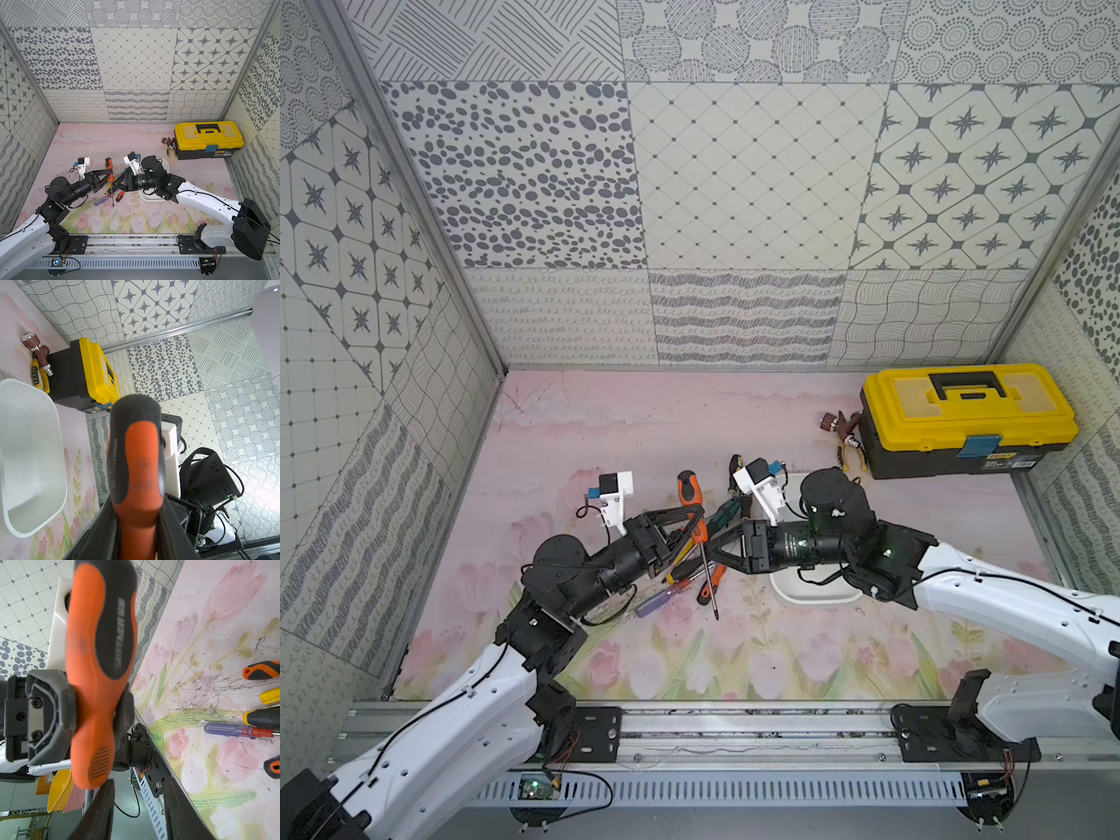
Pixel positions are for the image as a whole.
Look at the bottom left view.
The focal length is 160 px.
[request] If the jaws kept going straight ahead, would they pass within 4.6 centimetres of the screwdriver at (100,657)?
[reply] No.
